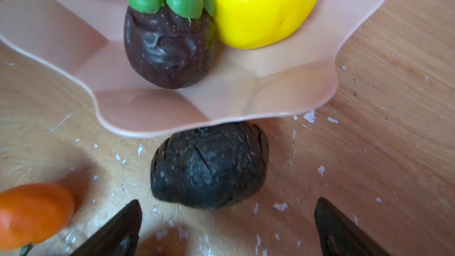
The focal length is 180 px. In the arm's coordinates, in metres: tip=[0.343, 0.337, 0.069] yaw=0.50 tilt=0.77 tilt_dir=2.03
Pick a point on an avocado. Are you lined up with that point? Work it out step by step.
Avocado: pixel (208, 166)
Where the gripper would land, going straight down: (230, 206)
Offset right in the picture ≈ -0.012 m
Offset up in the picture ≈ 0.020 m
Picture right, in the arm's axes = (cos(yaw), sin(yaw)) = (cos(0.50), sin(0.50)) = (0.878, 0.479)
Picture up, in the arm's axes = (-sin(yaw), cos(yaw)) = (-0.479, 0.878)
Move = offset right × picture right + offset up × picture up = -0.012 × (0.878, 0.479) + 0.020 × (-0.479, 0.878) = (-0.020, 0.012) m
Goal = tip + move = (0.343, 0.337) + (-0.020, 0.012) = (0.323, 0.349) m
Distance to move = √((-0.020)² + 0.012²) = 0.023 m
Lined up (within 0.02 m)? 0.023 ≥ 0.02, so no
